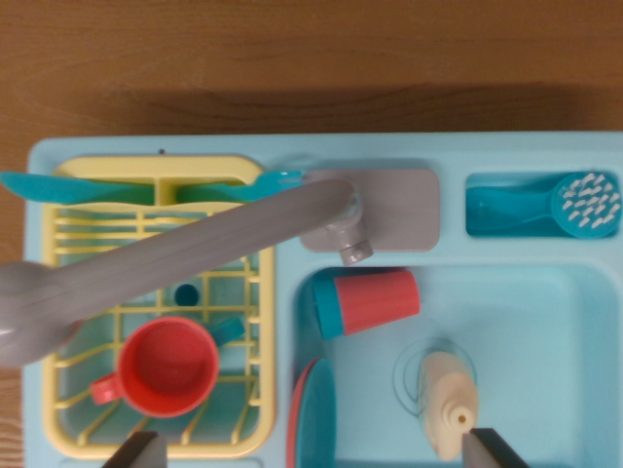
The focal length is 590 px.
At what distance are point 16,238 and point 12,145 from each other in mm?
74

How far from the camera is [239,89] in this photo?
1.551 ft

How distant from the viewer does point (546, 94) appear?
1.521ft

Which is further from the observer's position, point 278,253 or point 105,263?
point 278,253

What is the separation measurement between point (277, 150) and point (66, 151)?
134mm

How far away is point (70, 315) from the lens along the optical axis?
0.597 ft

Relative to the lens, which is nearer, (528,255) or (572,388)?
(528,255)

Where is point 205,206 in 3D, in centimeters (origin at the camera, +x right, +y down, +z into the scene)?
(-7.0, -2.2, 37.9)

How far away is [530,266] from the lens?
422 mm

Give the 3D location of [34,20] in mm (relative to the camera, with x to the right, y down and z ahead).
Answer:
(-226, -176, 481)

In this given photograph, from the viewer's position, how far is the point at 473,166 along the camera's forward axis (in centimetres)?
36.3

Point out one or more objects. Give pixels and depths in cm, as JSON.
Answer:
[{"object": "yellow rack", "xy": [245, 293], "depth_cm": 42.4}, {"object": "detergent", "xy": [448, 402], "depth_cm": 34.1}, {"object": "grey faucet", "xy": [175, 255], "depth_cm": 19.1}, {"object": "red mug", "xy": [167, 368], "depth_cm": 39.3}, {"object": "teal brush", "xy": [584, 205], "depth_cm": 35.6}, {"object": "light blue sink", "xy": [545, 322], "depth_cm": 42.7}]

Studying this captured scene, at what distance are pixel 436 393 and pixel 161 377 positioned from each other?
0.177 metres

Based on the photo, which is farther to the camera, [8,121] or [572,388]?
[8,121]

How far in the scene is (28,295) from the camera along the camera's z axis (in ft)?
0.575

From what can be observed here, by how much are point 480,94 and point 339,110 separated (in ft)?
0.362

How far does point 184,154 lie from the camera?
14.47 inches

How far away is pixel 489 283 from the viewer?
428mm
